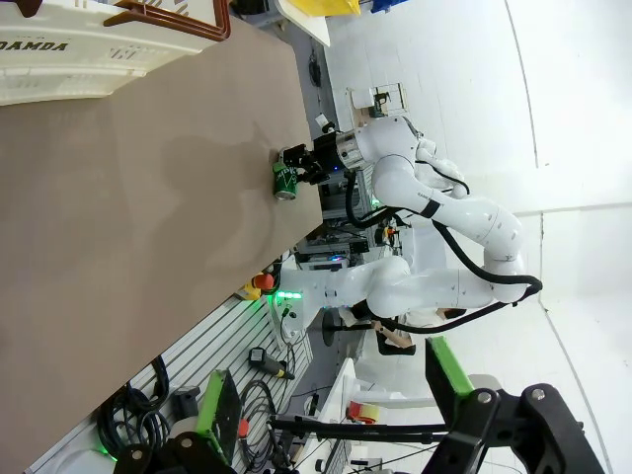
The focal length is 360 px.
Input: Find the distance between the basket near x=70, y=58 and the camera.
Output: 0.223 m
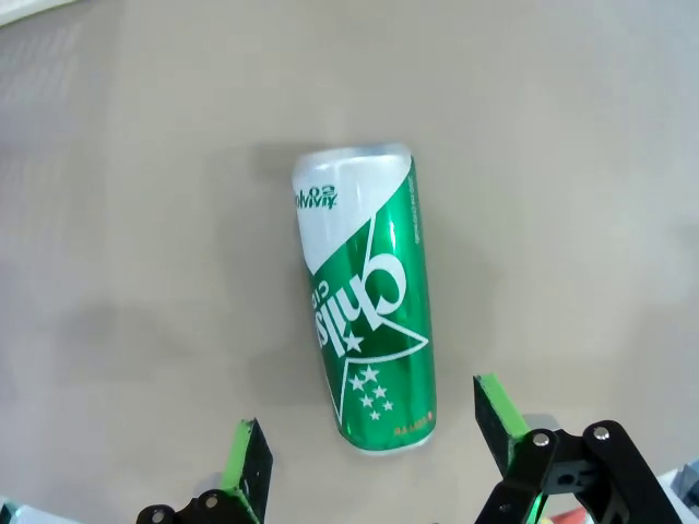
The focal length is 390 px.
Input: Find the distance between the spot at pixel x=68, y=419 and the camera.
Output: 0.216 m
